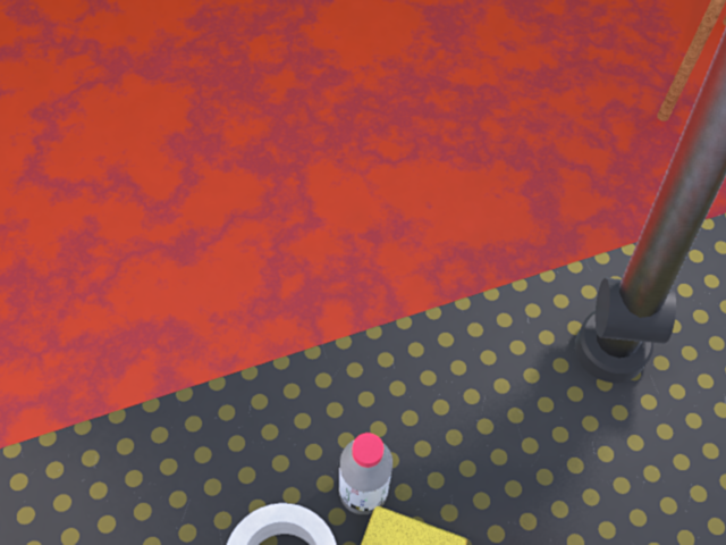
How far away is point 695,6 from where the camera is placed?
2.468m

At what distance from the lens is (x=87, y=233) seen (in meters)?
2.077

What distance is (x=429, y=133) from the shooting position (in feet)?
7.342

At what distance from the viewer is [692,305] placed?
1.163 metres

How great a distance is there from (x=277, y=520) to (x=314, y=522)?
0.124ft

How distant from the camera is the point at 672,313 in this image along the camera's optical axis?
39.63 inches

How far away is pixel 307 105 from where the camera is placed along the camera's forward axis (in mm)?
2267

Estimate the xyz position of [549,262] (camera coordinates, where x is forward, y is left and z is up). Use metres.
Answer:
(2.077, -0.406, 0.021)

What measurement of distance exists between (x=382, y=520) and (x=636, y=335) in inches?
13.11

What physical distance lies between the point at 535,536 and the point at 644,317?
0.855 ft

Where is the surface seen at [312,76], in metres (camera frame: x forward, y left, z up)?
(2.310, 0.121, 0.470)

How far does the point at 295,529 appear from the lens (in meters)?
0.993

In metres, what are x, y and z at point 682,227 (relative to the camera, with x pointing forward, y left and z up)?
(0.895, -0.300, 0.042)

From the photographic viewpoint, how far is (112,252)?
6.744ft

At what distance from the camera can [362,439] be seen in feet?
3.025
